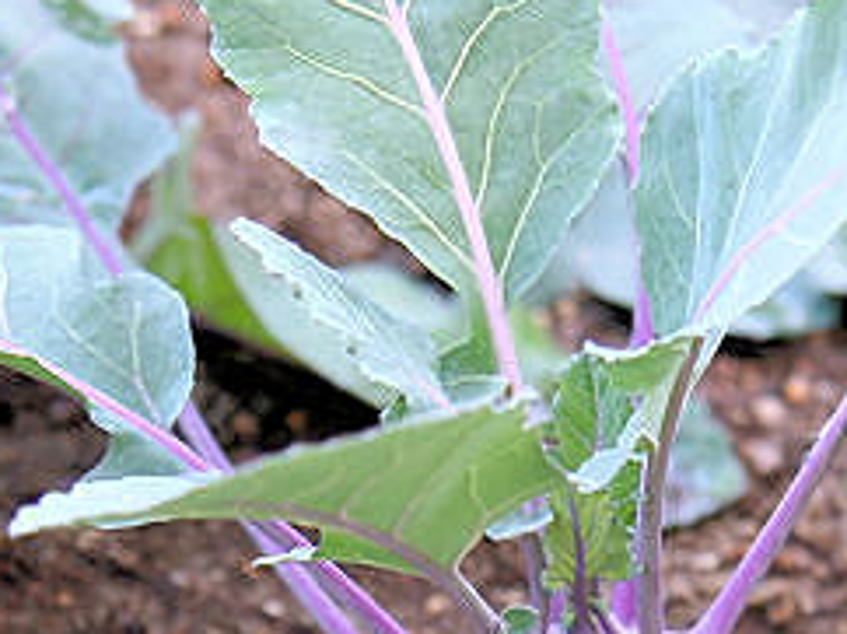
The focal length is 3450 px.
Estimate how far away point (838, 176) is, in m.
0.585
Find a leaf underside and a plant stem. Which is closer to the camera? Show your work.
Leaf underside: pixel (344, 485), depth ≈ 57.1 cm
Plant stem: pixel (659, 520), depth ≈ 64.1 cm
Compare the depths: 57.1 < 64.1
Closer: leaf underside
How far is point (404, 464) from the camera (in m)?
0.571
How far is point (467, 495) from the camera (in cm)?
59.5
